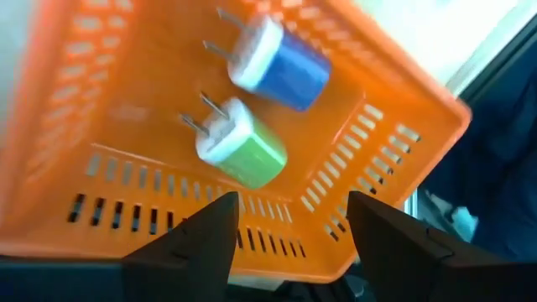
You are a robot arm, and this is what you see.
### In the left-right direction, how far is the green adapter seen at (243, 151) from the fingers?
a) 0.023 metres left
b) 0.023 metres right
a

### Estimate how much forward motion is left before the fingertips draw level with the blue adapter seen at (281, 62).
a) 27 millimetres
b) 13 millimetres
b

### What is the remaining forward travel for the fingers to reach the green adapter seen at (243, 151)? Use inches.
0.8 inches.

